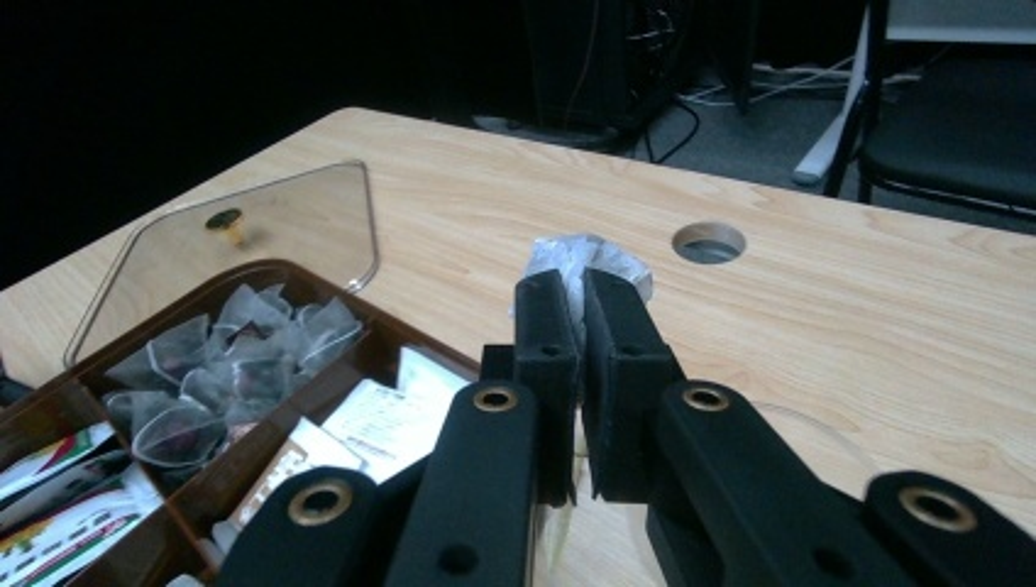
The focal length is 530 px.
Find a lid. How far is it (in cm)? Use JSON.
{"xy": [299, 218], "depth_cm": 50.9}
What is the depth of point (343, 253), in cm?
45.0
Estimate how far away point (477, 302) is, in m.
0.372
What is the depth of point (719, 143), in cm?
167.1
